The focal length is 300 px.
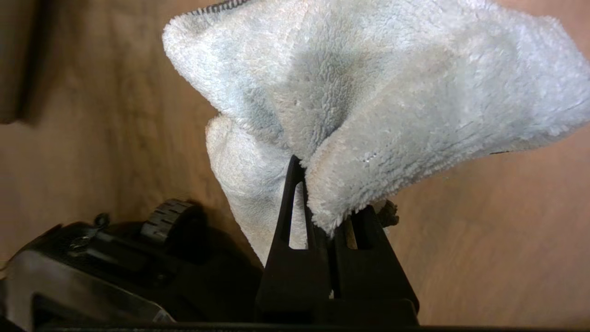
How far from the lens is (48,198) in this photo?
0.740 m

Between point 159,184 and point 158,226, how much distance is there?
0.487 feet

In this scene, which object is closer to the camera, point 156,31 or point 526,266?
point 526,266

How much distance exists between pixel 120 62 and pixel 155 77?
72 mm

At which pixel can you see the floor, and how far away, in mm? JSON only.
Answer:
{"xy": [484, 240], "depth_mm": 446}

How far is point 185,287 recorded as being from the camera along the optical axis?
0.418m

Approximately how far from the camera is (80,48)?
0.560 metres

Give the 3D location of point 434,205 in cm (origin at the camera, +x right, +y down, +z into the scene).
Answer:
(21.1, 6.0, 45.5)

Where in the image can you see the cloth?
[392,102]

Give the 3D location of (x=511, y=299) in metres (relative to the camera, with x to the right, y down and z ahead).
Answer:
(0.328, 0.204, 0.450)

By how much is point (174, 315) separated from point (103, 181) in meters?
0.444

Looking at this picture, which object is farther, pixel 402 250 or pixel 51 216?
pixel 51 216

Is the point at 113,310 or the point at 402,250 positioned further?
the point at 402,250

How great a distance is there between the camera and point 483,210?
43.5 cm

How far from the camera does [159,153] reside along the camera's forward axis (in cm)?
61.6

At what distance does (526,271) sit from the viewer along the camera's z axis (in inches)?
17.10

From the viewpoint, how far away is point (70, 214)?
73.9cm

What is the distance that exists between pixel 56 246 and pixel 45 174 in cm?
38.9

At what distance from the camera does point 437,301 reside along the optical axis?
1.624ft
